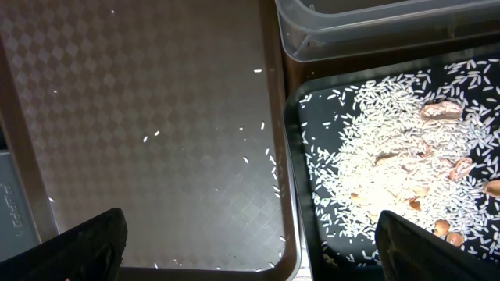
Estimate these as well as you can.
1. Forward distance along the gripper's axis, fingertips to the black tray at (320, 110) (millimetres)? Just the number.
131
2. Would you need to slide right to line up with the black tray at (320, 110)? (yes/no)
Yes
